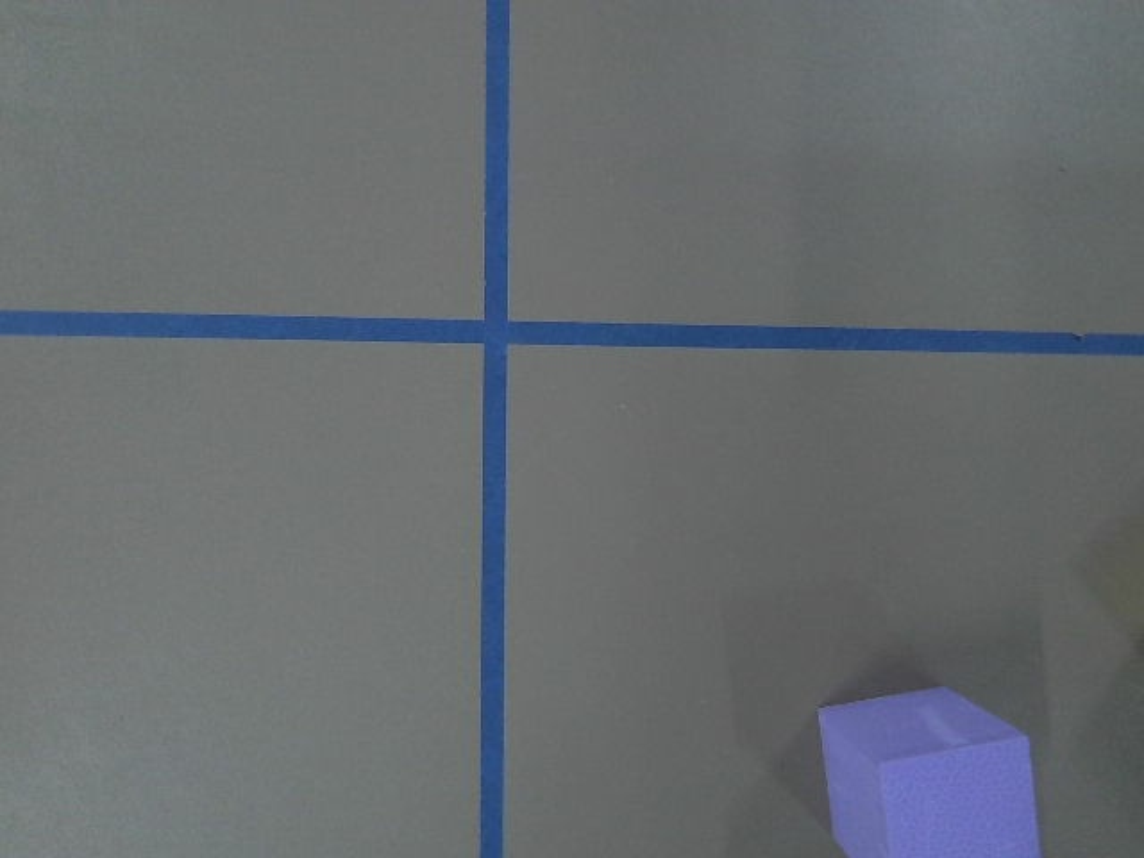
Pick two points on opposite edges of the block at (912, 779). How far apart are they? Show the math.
Actual size: about 8.1 cm
Edges: (827, 788), (1030, 768)
Size in the image = sqrt((1030 - 827)^2 + (788 - 768)^2) = 204 px
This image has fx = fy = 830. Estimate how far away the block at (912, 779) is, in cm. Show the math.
Distance from the camera = focal length * actual size / size in the image = 830 * 8.1 / 204 = 33.0 cm
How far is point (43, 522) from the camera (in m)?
0.34
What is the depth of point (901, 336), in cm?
37.2
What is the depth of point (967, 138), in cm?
37.4
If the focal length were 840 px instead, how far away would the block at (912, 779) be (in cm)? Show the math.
Distance from the camera = focal length * actual size / size in the image = 840 * 8.1 / 204 = 33.4 cm
